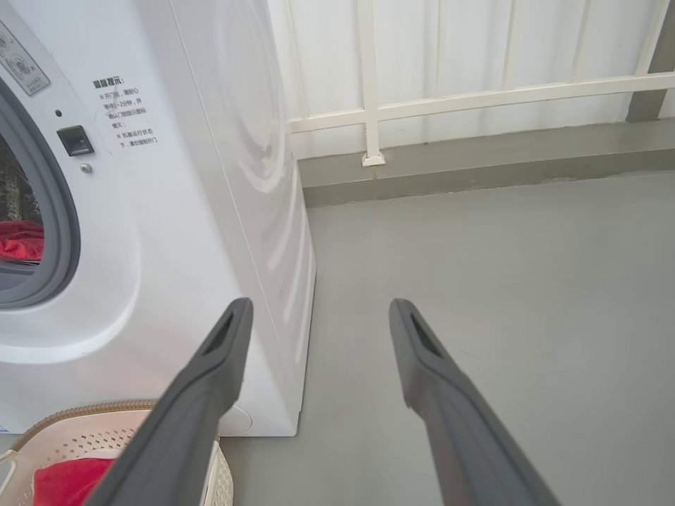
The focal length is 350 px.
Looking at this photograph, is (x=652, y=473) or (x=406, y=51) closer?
(x=652, y=473)

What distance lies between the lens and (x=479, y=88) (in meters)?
1.12

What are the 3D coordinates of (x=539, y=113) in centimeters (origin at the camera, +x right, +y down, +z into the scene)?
(69.2, -48.0, 122.3)

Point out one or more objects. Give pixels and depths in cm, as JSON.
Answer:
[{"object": "low grey step", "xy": [492, 159], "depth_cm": 109.8}, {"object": "white ribbed wall", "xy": [479, 43], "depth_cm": 105.1}, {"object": "thin white rail fence", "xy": [492, 95], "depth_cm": 108.5}, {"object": "wide dark grey post", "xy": [659, 57], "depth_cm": 109.6}]

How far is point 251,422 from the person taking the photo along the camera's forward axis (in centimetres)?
48.9

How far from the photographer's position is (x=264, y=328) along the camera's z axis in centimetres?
40.2

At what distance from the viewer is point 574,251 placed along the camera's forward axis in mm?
811

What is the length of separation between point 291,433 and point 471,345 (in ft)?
1.15

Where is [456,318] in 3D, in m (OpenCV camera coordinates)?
(0.232, 0.130, 0.695)

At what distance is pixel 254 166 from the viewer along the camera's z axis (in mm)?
416

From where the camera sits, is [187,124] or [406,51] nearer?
[187,124]

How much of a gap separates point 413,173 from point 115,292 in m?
0.92

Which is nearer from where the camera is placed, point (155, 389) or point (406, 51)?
point (155, 389)

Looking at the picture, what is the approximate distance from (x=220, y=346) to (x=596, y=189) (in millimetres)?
1207

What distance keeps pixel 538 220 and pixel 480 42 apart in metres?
0.57

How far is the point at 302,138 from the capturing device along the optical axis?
1198 mm

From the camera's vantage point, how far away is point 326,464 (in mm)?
496

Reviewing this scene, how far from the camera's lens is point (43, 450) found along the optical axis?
1.409 feet
